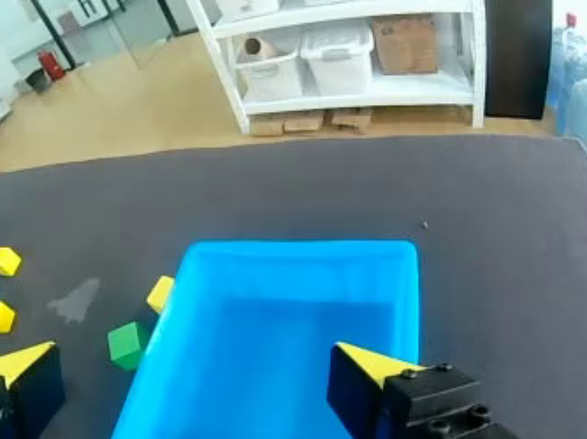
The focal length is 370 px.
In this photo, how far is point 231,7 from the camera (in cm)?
128.1

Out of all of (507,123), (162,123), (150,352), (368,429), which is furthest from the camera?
(162,123)

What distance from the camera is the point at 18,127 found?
293.5 cm

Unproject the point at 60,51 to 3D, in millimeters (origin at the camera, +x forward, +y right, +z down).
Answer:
(3331, -2560, -1981)

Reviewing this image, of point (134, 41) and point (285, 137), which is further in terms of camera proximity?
point (134, 41)

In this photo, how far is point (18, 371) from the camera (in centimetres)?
6.6

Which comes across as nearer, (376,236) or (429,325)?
(429,325)

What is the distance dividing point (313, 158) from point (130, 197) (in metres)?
0.25

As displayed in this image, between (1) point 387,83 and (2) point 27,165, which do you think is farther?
(2) point 27,165

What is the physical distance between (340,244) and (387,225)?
10.9cm

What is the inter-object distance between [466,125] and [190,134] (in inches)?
55.22

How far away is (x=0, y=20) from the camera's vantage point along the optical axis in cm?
298.7

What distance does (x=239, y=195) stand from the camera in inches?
16.42

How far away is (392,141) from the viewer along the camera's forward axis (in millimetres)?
420

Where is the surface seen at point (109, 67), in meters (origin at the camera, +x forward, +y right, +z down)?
(3.178, -1.773, -1.559)

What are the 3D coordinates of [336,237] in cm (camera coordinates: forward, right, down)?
(34.9, 4.1, 1.7)

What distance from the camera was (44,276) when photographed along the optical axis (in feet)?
1.31

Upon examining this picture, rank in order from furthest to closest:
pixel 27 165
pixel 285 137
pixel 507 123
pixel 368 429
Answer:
1. pixel 27 165
2. pixel 285 137
3. pixel 507 123
4. pixel 368 429

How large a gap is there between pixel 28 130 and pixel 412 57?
3247mm

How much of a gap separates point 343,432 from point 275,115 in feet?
5.45

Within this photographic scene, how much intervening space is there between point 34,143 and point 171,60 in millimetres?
1378

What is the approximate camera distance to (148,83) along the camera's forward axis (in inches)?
101.43

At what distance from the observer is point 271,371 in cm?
26.8
